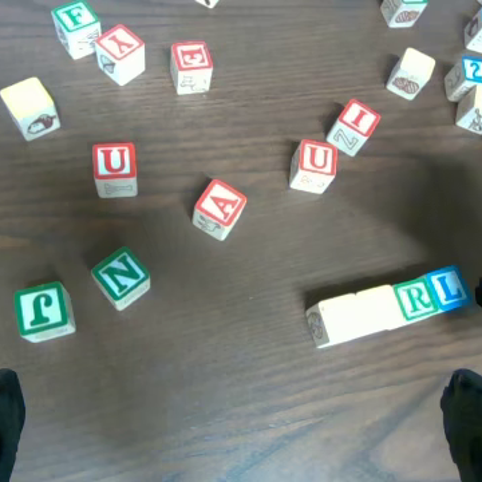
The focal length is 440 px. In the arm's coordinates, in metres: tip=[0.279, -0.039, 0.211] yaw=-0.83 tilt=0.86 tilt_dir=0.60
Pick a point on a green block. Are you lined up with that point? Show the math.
Green block: pixel (121, 273)
Where the gripper would land, going straight down: (174, 413)
Gap right in the image ~ -0.041 m
Gap up in the image ~ 0.086 m
Image right, in the arm's axes = (cos(yaw), sin(yaw)) = (cos(-0.83), sin(-0.83)) = (0.675, -0.738)
Image up, in the arm's axes = (-sin(yaw), cos(yaw)) = (0.738, 0.675)
Move = gap right * image right + gap up * image up = -0.041 * (0.675, -0.738) + 0.086 * (0.738, 0.675) = (0.036, 0.088) m
New position = tip + move = (0.279, -0.039) + (0.036, 0.088) = (0.315, 0.049) m
Length of the move = sqrt(0.036**2 + 0.088**2) = 0.095 m
Lined up (within 0.02 m)? 0.095 >= 0.02, so no
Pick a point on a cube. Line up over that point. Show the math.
Cube: pixel (28, 101)
Where the gripper would land, going straight down: (174, 413)
Gap right in the image ~ -0.121 m
Gap up in the image ~ 0.215 m
Image right, in the arm's axes = (cos(yaw), sin(yaw)) = (cos(-0.83), sin(-0.83)) = (0.675, -0.738)
Image up, in the arm's axes = (-sin(yaw), cos(yaw)) = (0.738, 0.675)
Move = gap right * image right + gap up * image up = -0.121 * (0.675, -0.738) + 0.215 * (0.738, 0.675) = (0.077, 0.234) m
New position = tip + move = (0.279, -0.039) + (0.077, 0.234) = (0.356, 0.195) m
Length of the move = sqrt(0.077**2 + 0.234**2) = 0.246 m
Lined up before the move (within 0.02 m)? 0.246 >= 0.02, so no
